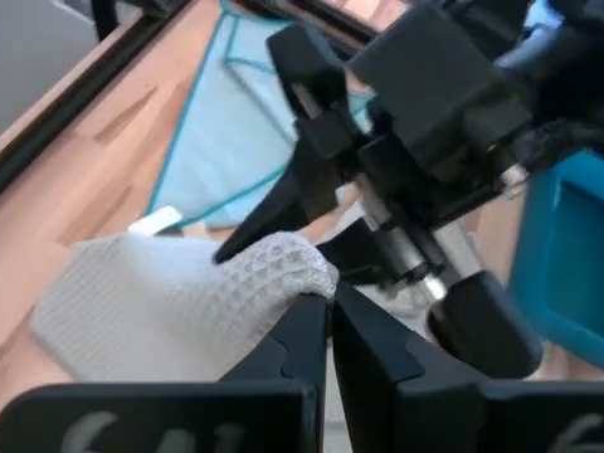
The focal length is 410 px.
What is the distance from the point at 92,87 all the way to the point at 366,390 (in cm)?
50.1

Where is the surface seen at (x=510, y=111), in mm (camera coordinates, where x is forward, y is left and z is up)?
(121, -61, 34)

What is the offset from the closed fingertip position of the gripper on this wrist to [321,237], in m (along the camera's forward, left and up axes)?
(0.365, -0.016, 0.008)

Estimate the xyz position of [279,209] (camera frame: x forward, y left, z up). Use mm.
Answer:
(193, 11, 8)

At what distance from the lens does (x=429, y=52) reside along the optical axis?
12.8 cm

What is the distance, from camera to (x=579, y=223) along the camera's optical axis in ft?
1.950

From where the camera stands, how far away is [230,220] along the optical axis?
44.8 centimetres

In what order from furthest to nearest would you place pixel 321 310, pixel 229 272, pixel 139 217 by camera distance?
pixel 139 217, pixel 229 272, pixel 321 310

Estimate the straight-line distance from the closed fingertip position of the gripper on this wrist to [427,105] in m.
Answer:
0.068

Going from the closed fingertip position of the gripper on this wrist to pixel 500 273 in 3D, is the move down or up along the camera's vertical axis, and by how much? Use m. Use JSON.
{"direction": "down", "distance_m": 0.040}

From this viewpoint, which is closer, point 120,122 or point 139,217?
point 139,217

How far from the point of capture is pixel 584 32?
0.494 feet

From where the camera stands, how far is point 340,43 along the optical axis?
0.599m

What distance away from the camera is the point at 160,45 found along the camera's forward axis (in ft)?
1.714

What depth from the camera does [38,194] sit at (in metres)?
0.406

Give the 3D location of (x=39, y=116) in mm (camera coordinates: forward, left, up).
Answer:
(422, 279, 117)

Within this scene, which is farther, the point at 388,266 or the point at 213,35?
the point at 213,35

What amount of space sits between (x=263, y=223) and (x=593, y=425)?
6.48 inches

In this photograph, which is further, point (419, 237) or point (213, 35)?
point (213, 35)

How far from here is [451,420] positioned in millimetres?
43

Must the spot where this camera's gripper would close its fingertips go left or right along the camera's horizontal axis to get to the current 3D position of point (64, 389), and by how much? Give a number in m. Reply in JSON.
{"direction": "left", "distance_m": 0.027}

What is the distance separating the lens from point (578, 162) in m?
0.570

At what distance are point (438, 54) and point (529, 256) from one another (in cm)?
46.8

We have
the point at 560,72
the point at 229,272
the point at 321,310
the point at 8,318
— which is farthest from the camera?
the point at 8,318

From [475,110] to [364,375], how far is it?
0.089 m

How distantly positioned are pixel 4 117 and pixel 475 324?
1586 mm

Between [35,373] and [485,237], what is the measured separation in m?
0.525
